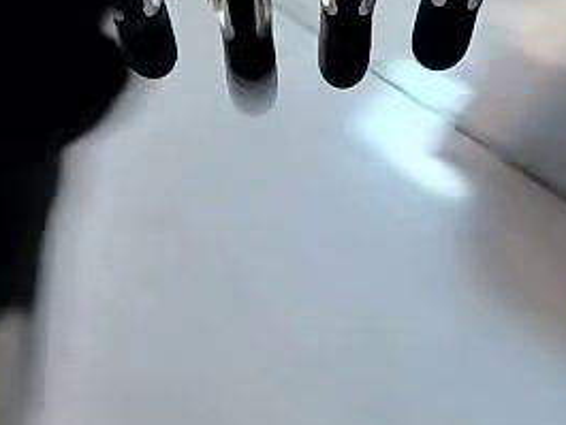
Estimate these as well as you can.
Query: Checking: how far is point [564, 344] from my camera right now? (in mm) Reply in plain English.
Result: Point [564, 344] is at a depth of 893 millimetres.
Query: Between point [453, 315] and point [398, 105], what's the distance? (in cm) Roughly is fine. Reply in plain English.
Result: The distance from point [453, 315] to point [398, 105] is 32 centimetres.
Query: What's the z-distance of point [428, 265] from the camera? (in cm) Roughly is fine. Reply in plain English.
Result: The camera sees point [428, 265] at a depth of 94 centimetres.
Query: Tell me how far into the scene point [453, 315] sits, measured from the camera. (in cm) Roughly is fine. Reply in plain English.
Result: Point [453, 315] appears at a camera distance of 92 centimetres.
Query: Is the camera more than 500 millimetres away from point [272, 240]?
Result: yes
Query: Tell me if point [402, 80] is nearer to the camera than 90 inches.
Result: yes
